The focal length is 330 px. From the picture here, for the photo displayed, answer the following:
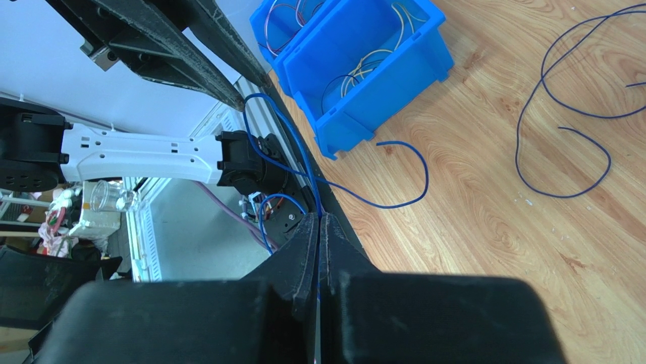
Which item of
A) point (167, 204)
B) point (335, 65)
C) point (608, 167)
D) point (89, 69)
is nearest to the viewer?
point (608, 167)

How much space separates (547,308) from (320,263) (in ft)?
1.218

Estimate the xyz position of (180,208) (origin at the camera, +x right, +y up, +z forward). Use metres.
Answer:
(-0.342, -0.068, 0.802)

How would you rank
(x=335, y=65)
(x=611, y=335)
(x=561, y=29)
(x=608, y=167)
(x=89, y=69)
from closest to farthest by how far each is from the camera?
(x=611, y=335) < (x=608, y=167) < (x=561, y=29) < (x=335, y=65) < (x=89, y=69)

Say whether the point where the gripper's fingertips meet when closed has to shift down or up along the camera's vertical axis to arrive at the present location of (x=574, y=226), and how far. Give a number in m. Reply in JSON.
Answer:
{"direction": "down", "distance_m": 0.032}

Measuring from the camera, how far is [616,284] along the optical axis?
0.317m

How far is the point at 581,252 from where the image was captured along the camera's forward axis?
33.7cm

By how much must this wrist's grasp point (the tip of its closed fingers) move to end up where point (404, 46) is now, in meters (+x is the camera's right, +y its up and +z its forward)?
(0.103, 0.178, 0.241)

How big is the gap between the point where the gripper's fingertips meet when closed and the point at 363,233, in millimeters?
358

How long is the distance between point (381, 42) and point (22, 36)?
60.4 cm

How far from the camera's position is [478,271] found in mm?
391

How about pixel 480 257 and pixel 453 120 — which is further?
pixel 453 120

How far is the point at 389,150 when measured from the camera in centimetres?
49.8

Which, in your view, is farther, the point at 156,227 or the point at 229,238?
the point at 156,227

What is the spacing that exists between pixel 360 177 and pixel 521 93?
243 mm

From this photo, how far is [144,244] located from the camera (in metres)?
0.862

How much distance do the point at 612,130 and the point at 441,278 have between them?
1.433 ft

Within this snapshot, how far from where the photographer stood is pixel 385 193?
0.488m

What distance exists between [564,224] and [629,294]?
7.9 cm

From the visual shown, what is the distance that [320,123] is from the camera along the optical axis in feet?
1.459

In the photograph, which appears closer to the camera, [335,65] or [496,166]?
[496,166]

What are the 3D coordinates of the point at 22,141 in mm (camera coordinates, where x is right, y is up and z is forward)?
(-341, 45, 371)

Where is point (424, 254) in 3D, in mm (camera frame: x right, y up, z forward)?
(141, -97, 433)

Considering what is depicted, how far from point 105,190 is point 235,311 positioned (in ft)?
3.723

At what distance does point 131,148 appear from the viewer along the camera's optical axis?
17.03 inches

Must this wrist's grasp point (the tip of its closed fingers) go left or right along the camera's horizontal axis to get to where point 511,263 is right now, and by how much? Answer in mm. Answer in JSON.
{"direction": "right", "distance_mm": 223}

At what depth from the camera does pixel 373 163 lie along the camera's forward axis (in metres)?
0.511
